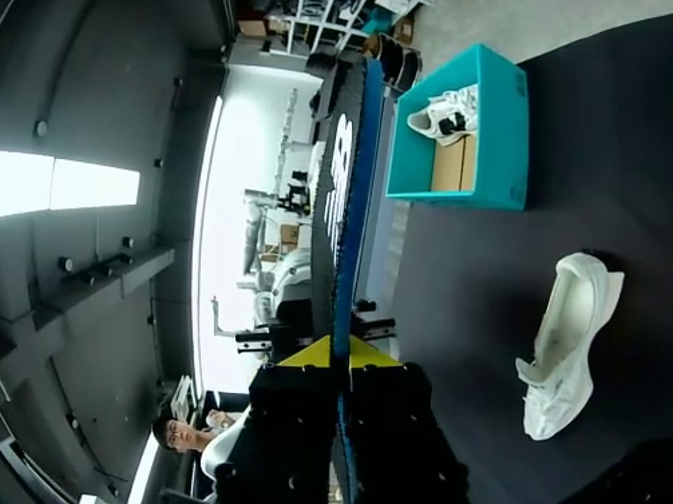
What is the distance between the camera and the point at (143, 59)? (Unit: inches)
96.1 in.

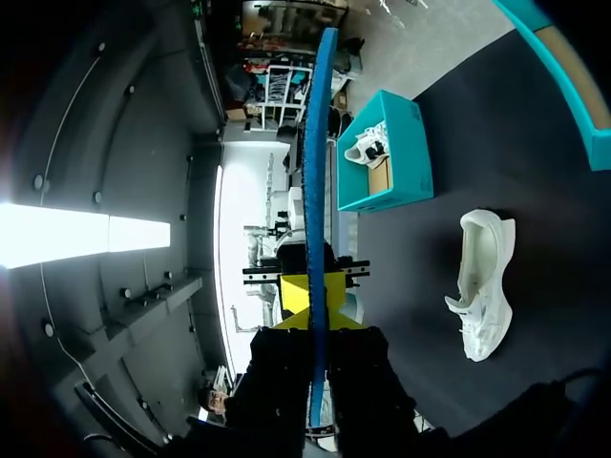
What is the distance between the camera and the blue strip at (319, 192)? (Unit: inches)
2.8 in.

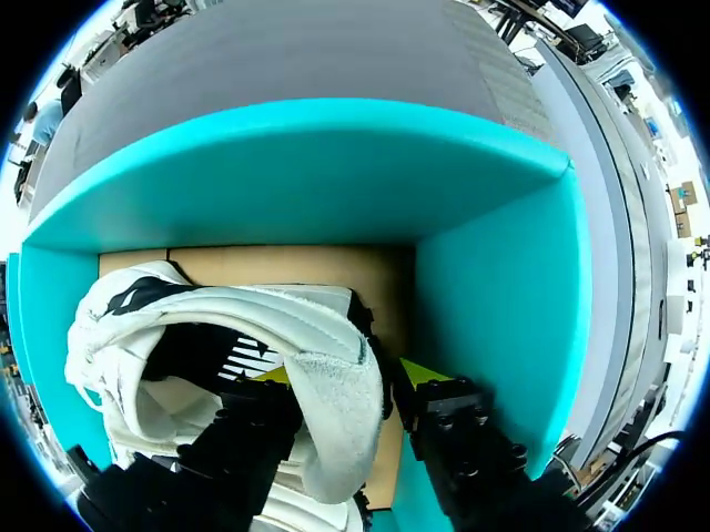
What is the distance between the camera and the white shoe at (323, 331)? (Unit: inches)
3.3 in.

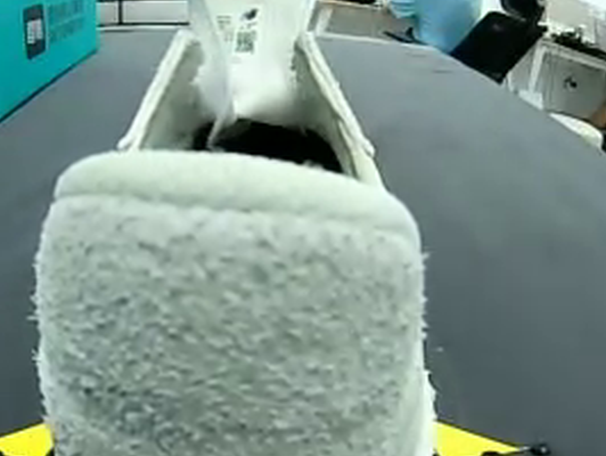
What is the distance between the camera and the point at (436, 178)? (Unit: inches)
13.6 in.

